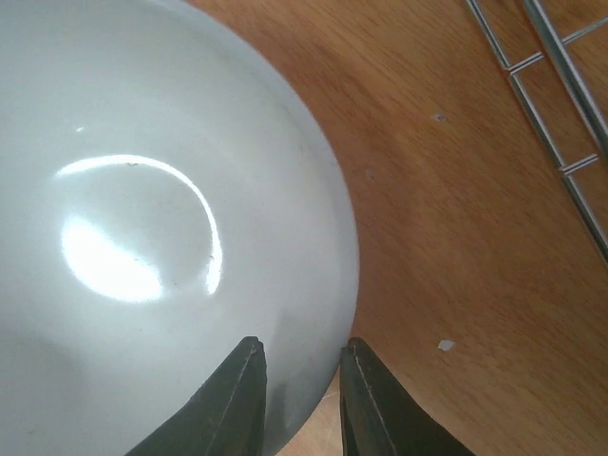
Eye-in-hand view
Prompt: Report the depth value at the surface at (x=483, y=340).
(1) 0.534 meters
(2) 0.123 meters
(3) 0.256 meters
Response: 2

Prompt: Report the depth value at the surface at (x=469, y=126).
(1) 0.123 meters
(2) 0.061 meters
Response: 1

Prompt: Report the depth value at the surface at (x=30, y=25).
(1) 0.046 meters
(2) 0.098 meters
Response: 2

